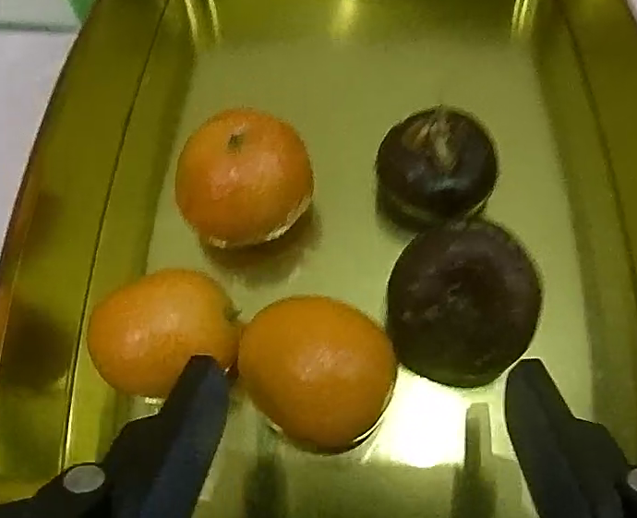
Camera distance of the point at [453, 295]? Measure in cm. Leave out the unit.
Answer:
14.0
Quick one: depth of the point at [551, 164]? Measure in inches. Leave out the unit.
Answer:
7.2
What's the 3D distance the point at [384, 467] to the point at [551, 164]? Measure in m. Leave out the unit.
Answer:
0.115
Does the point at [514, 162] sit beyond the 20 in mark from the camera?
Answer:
Nope
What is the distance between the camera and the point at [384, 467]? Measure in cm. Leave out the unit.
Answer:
14.8
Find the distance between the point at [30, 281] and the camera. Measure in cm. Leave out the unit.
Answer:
13.8
